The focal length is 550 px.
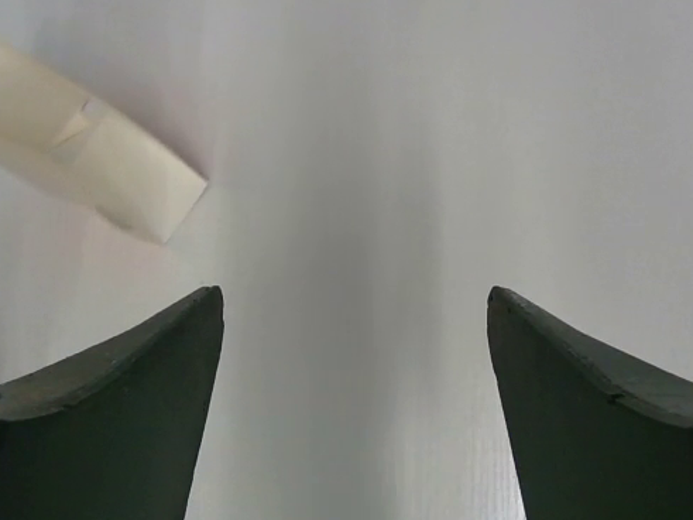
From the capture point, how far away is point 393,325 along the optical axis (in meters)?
0.35

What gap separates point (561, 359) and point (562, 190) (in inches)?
11.03

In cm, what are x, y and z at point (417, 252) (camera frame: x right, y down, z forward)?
(4.6, -0.5, 35.7)

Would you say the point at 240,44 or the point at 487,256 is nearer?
the point at 487,256

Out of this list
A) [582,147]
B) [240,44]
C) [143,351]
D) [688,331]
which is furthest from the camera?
[240,44]

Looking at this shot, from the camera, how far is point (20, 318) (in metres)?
0.40

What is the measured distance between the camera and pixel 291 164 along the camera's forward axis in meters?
0.38

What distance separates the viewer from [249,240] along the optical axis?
1.239 feet

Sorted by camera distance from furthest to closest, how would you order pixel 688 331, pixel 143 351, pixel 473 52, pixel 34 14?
pixel 34 14 → pixel 473 52 → pixel 688 331 → pixel 143 351

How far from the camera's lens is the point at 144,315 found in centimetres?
38.1

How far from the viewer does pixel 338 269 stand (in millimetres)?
364

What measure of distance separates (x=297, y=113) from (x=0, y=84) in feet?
0.59

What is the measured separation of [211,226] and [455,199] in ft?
0.55

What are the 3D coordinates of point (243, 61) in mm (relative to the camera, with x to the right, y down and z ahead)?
(-76, -147, 404)

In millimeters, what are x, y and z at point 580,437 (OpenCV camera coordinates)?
(37, 28, 88)

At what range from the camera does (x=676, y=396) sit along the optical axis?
76 millimetres

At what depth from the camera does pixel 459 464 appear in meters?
0.33

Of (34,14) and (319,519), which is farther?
(34,14)

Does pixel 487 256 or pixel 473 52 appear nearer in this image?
pixel 487 256

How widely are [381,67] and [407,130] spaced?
0.171 feet

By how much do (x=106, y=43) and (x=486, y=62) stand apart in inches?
11.49

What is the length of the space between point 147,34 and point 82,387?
1.336 feet

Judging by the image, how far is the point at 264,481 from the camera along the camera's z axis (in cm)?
34.8
